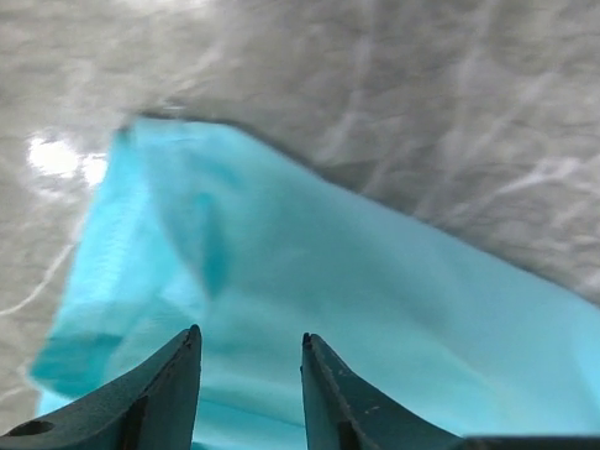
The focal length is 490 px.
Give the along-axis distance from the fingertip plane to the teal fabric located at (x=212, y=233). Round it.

4cm.

